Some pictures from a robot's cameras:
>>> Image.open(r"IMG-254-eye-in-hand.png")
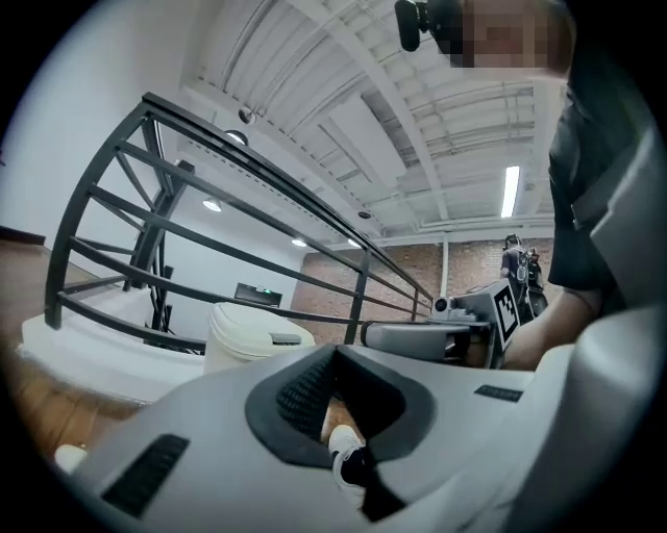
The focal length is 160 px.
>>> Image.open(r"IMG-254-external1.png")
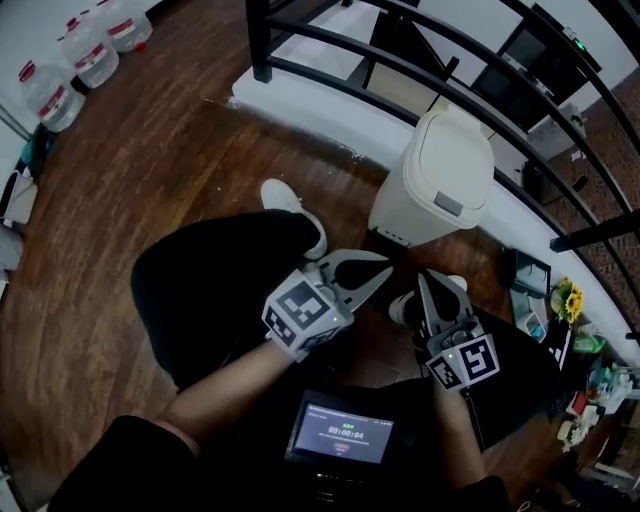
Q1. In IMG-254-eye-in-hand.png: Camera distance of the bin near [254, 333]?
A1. 0.28 m

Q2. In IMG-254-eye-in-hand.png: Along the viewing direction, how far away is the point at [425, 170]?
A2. 2.36 m

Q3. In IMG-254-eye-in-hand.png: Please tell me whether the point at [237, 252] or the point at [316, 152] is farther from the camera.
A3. The point at [316, 152]

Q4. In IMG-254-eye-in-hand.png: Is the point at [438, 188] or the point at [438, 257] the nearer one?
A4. The point at [438, 188]

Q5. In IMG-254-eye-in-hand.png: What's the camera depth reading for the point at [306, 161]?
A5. 3.02 m

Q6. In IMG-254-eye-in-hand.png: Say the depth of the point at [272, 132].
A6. 2.45 m

